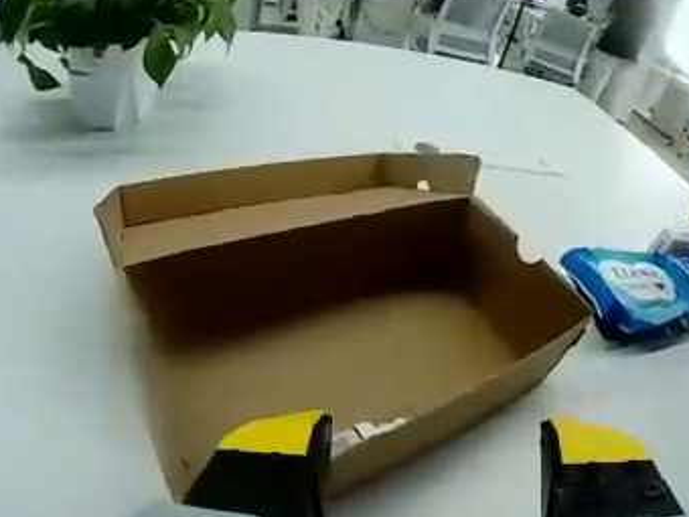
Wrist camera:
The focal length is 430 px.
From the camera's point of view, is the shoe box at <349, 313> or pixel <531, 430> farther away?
shoe box at <349, 313>

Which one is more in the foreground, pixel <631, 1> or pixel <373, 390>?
pixel <373, 390>

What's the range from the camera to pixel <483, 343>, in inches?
13.8

